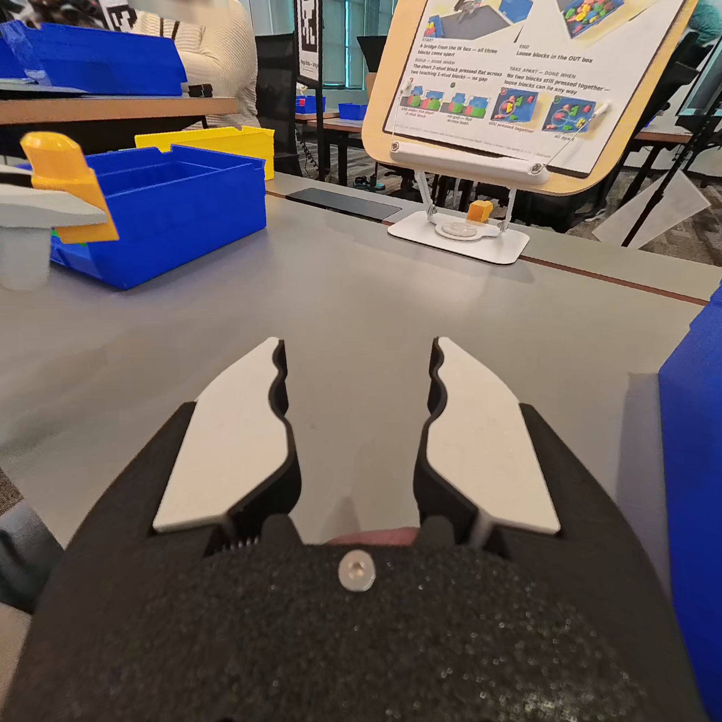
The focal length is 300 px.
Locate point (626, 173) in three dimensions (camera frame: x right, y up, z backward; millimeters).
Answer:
(3877, 2735, -4420)

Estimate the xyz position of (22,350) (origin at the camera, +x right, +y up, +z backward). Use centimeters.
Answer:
(-32.1, 1.0, -28.7)

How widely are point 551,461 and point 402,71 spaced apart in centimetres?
56.6

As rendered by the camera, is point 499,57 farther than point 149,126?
No

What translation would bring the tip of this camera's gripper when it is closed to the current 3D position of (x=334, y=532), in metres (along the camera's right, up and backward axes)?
(-0.016, -0.113, -0.039)

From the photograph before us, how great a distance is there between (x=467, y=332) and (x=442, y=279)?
12.4 cm

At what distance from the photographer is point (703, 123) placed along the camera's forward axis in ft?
3.82

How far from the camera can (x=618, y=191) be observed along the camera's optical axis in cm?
371.1

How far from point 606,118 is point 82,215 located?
512mm

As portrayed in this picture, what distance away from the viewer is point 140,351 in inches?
11.54

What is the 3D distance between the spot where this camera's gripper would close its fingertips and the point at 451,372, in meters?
0.05

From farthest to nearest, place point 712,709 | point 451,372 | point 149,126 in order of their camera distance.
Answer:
point 149,126 → point 712,709 → point 451,372

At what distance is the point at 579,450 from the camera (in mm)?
231

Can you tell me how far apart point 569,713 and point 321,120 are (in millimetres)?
1511

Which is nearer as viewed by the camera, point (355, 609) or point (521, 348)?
point (355, 609)

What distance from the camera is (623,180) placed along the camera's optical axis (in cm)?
408.6

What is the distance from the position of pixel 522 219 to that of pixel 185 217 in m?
1.66

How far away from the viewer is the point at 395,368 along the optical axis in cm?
29.1

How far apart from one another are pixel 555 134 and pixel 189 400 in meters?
0.50

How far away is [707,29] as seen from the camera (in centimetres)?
327.4

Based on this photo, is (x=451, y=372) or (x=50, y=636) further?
(x=451, y=372)

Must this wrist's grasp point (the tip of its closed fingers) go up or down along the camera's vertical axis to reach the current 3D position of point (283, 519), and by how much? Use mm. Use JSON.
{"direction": "down", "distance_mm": 41}

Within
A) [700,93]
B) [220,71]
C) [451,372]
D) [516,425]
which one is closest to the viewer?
[516,425]

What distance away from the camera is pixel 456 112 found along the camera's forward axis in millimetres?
406

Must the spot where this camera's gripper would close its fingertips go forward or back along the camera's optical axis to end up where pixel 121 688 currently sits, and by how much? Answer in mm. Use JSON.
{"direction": "back", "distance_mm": 105}

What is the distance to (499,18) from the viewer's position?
0.37 m

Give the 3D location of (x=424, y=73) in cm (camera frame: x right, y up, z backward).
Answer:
(8.8, 39.7, -41.8)
